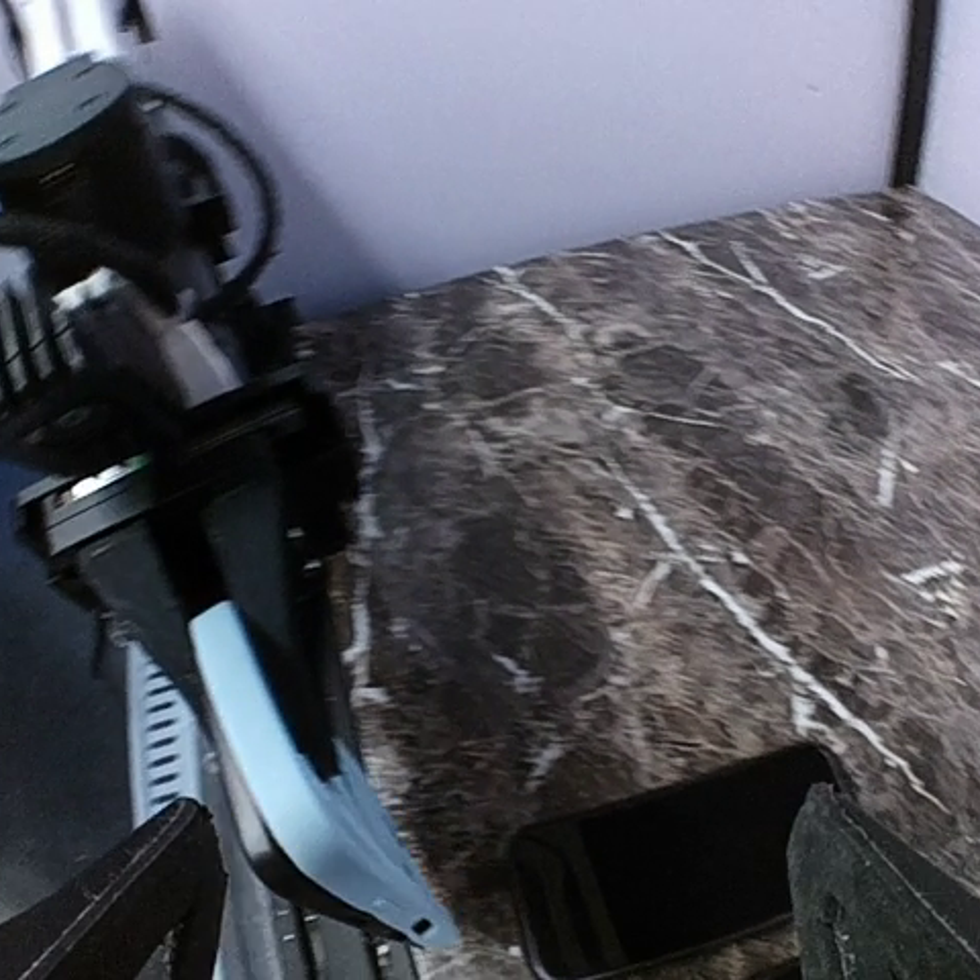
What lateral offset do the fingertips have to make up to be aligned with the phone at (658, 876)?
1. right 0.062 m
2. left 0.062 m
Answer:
1
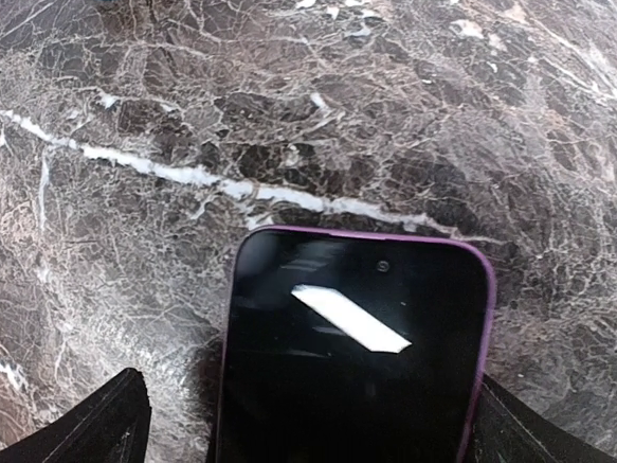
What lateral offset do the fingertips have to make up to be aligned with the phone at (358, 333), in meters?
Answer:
Right 0.016 m
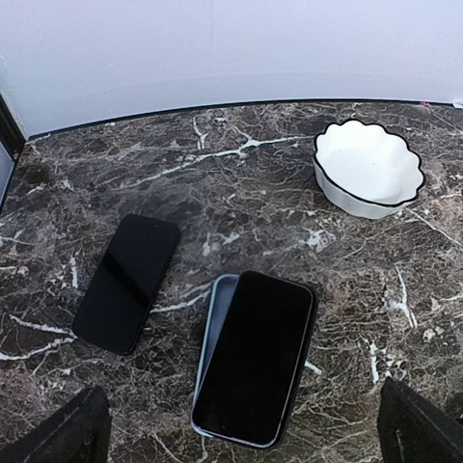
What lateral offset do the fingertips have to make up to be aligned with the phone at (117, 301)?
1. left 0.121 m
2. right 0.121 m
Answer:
1
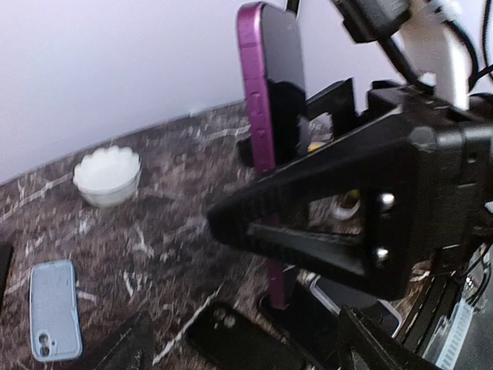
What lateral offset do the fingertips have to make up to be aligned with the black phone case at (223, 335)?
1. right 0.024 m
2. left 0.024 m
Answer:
2
